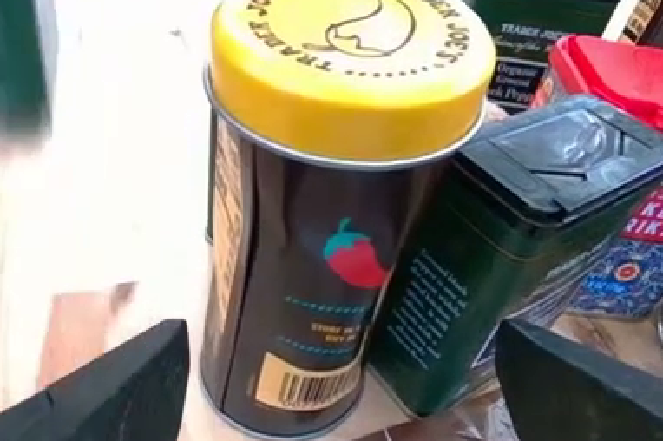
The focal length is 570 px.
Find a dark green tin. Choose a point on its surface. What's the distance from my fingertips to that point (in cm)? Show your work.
Where the fingertips would meet: at (351, 349), depth: about 10.9 cm
Dark green tin: at (554, 171), depth: about 12.0 cm
Forward = object depth - fingertip depth = 12.0 - 10.9 = 1.1 cm
Right of the fingertips: about 4.5 cm
Down from the fingertips: about -3.6 cm
Straight-line distance = sqrt(forward^2 + right^2 + down^2) = sqrt(1.1^2 + 4.5^2 + (-3.6)^2) = 5.9 cm
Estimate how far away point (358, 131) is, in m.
0.09
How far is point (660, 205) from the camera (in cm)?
16.4
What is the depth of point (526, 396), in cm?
9.7
